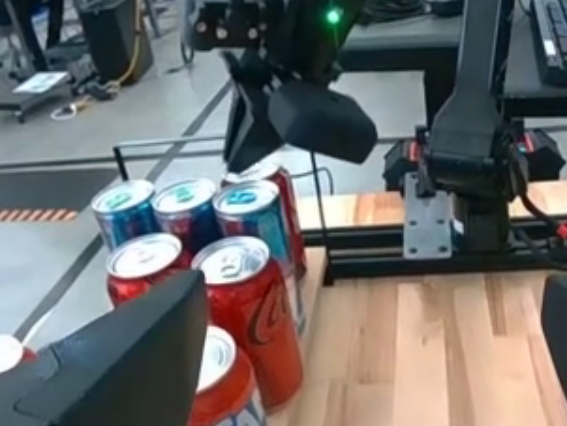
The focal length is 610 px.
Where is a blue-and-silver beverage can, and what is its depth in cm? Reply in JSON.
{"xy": [121, 205], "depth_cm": 49.2}
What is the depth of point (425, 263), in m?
0.636
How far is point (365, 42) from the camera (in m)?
0.954
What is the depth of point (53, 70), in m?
4.465
